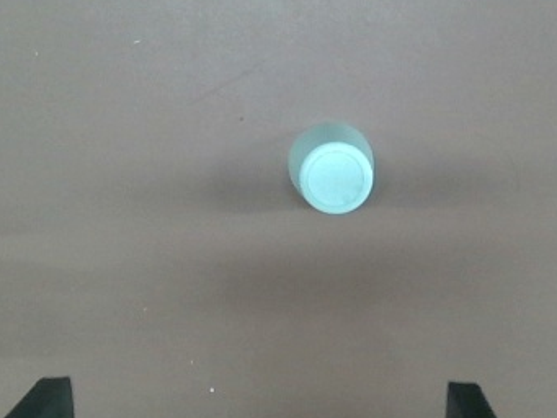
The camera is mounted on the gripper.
Determine the lateral and vertical displacement of the end effector required to align it with the light blue cup seen at (330, 157) in the gripper frame. [centimetres]
Right 3.1cm and up 3.1cm
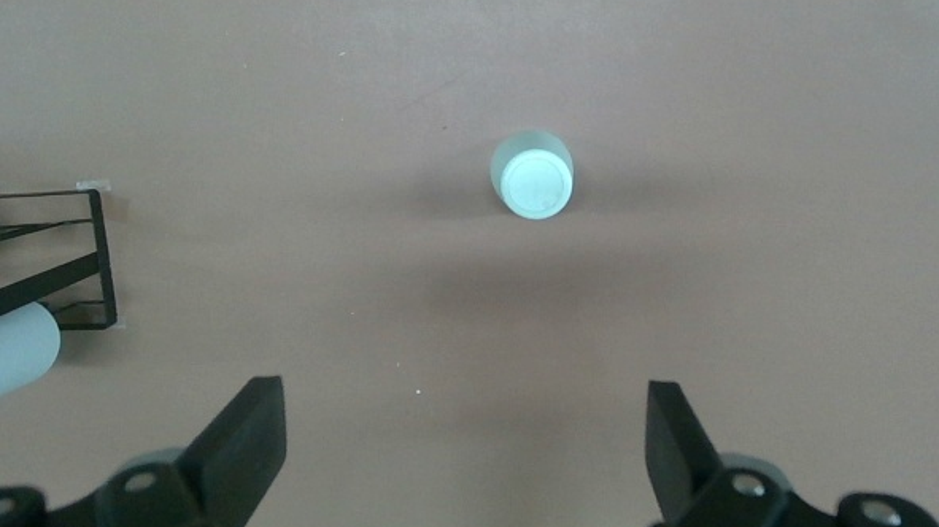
Determine the lateral and vertical displacement of the end effector required to align it with the light blue cup seen at (531, 162) in the gripper frame. [centimetres]
Right 2.8cm and up 3.0cm
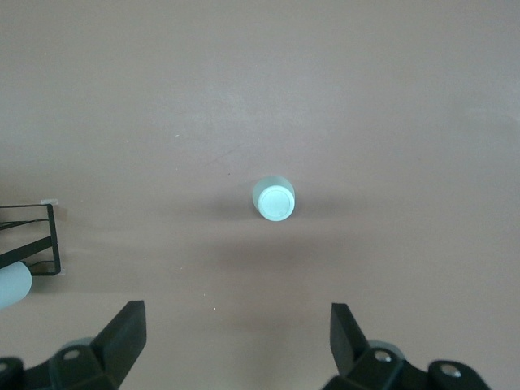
Determine the lateral and vertical displacement of the end effector required to align it with the light blue cup in the gripper frame. [centimetres]
Right 3.1cm and up 2.8cm
